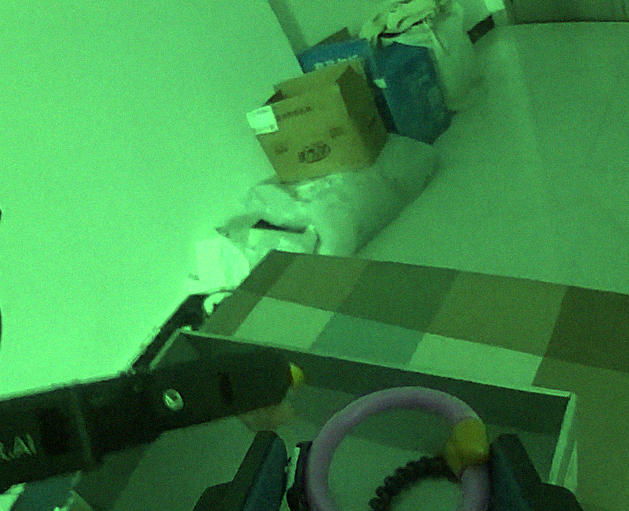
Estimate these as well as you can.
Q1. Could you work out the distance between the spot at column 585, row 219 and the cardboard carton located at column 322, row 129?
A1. roughly 60.8 cm

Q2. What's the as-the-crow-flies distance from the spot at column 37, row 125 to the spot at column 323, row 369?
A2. Roughly 93.6 cm.

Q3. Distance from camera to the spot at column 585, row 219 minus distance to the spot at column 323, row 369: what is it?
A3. The spot at column 585, row 219 is 66.3 cm farther back.

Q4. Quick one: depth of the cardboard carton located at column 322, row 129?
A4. The depth is 105.9 cm.

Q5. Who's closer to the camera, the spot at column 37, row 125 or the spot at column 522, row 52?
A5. the spot at column 37, row 125

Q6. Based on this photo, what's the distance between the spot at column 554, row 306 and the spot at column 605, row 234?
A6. That's roughly 71.7 cm.

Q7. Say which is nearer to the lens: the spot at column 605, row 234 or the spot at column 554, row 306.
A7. The spot at column 554, row 306 is nearer the lens.

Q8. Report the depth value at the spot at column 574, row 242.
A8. 79.7 cm.

